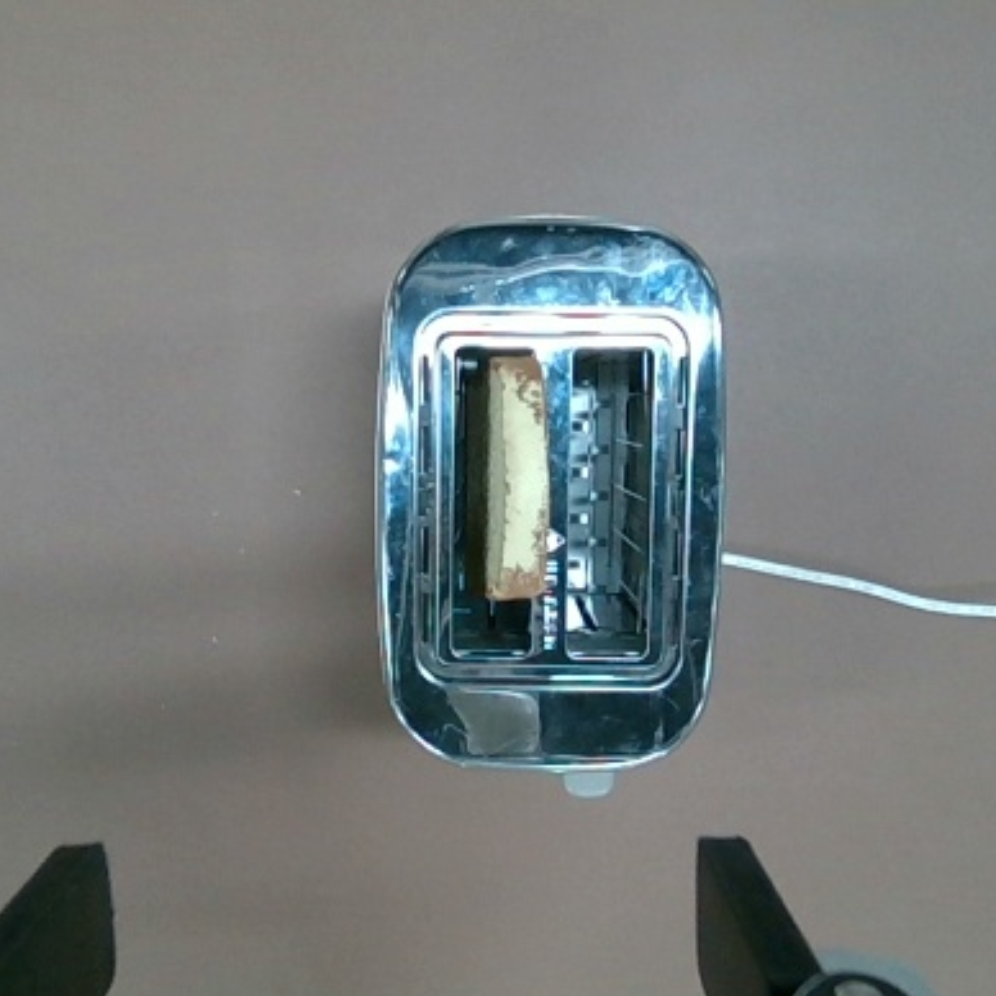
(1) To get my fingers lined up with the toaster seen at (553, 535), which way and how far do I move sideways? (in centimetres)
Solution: right 4.9 cm
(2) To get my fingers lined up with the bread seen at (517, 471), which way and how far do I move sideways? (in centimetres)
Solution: right 3.2 cm
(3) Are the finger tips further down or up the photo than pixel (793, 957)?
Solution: up
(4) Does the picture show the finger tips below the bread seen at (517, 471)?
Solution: yes
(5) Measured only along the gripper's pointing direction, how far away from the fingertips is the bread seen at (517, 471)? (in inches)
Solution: 9.7 in
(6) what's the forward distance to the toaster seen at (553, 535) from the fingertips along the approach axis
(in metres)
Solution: 0.270 m
